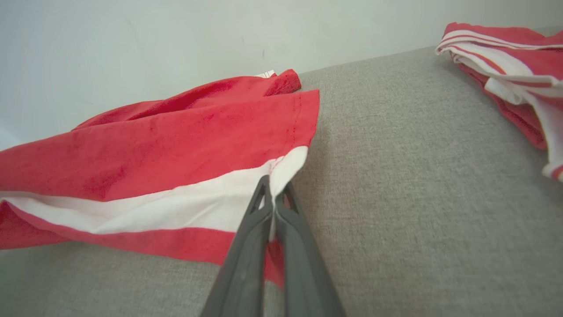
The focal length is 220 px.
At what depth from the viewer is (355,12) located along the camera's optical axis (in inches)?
14.89

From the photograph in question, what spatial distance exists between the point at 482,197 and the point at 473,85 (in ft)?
0.404

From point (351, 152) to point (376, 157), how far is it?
0.058ft

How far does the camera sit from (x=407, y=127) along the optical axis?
6.32 inches

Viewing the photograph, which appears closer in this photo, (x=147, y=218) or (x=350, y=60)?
(x=147, y=218)

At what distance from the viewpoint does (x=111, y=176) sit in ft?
0.545

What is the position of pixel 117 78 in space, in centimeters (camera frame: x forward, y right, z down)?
(54.6, -42.2, -25.3)

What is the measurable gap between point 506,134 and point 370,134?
0.084 meters

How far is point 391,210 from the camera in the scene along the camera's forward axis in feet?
0.394

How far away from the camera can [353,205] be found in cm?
12.8

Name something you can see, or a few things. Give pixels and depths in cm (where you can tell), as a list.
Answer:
- shorts (154, 145): 17.0 cm
- leg hem (286, 169)

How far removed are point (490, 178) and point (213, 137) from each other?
0.181 metres

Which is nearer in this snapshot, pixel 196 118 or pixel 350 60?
pixel 196 118

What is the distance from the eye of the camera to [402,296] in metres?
0.094

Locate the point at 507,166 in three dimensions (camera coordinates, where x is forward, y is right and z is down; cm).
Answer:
(11.8, 13.1, -0.5)

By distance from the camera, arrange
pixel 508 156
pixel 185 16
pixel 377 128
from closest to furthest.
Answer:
pixel 508 156
pixel 377 128
pixel 185 16

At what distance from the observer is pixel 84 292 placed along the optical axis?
5.55 inches

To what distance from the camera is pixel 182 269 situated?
0.132 meters
